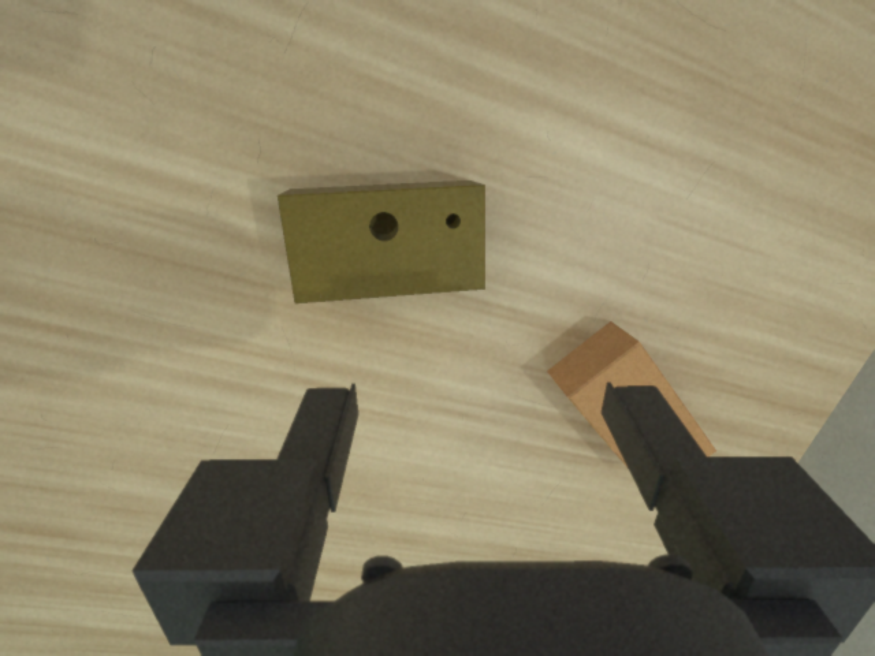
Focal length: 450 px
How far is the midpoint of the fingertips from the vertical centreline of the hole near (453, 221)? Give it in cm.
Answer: 3.5 cm
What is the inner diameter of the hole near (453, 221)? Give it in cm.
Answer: 0.5 cm
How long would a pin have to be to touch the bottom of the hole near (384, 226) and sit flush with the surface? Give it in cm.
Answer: 1.3 cm
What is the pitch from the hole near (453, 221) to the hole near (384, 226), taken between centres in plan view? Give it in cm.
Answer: 2.3 cm
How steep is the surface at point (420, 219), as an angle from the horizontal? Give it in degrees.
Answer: 0 degrees
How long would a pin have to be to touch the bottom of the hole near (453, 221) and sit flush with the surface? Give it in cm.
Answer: 1.0 cm
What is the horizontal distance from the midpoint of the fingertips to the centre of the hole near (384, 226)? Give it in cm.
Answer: 4.0 cm
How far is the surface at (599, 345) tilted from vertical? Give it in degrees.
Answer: 0 degrees
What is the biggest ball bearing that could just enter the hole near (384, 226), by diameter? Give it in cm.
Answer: 1.0 cm
